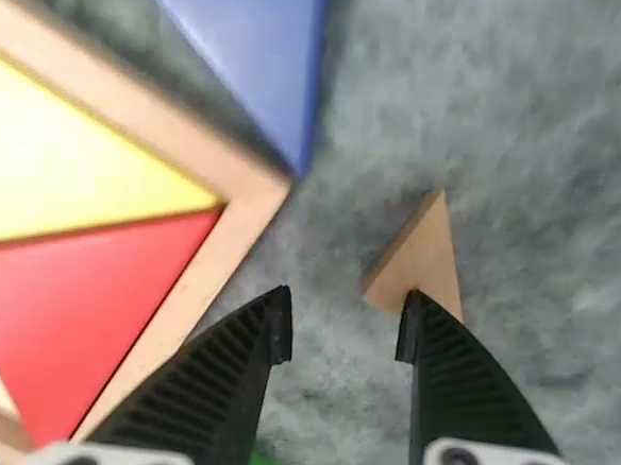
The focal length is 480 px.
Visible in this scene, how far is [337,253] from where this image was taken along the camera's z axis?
0.402 feet

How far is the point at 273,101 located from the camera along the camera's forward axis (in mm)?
98

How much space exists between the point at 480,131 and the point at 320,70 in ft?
0.125

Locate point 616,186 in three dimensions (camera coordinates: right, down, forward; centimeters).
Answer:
(7.1, -1.1, 11.2)

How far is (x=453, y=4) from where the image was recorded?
0.318 ft

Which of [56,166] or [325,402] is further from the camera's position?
[325,402]

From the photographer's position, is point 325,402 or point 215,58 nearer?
point 215,58

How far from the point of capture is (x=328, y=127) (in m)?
0.109

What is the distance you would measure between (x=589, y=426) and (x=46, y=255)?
0.156 m

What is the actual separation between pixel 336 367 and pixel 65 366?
0.072 meters

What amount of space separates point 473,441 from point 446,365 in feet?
0.063

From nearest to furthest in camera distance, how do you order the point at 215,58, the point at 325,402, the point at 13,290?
1. the point at 215,58
2. the point at 13,290
3. the point at 325,402

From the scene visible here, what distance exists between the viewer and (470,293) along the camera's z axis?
126mm

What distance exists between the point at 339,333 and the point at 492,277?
43 millimetres

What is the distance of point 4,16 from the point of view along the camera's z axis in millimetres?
91

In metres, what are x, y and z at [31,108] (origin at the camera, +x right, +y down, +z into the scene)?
(-0.057, -0.025, 0.099)

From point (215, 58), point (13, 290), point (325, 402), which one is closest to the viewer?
point (215, 58)

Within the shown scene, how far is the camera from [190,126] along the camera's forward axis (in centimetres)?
10.0

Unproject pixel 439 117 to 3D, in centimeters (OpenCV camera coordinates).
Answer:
(2.9, -2.6, 10.7)

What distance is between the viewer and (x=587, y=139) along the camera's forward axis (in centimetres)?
10.8

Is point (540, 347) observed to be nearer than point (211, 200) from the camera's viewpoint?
No

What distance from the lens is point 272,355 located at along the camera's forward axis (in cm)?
11.4
